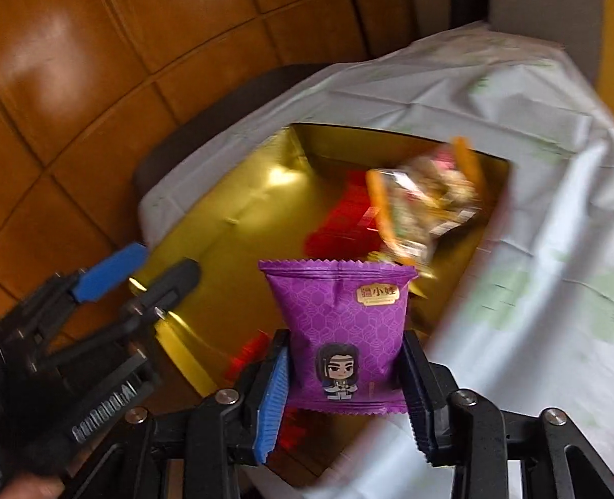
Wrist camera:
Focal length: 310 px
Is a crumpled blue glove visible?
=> Nope
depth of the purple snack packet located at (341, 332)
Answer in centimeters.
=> 10.1 centimeters
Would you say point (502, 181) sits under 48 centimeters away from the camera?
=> Yep
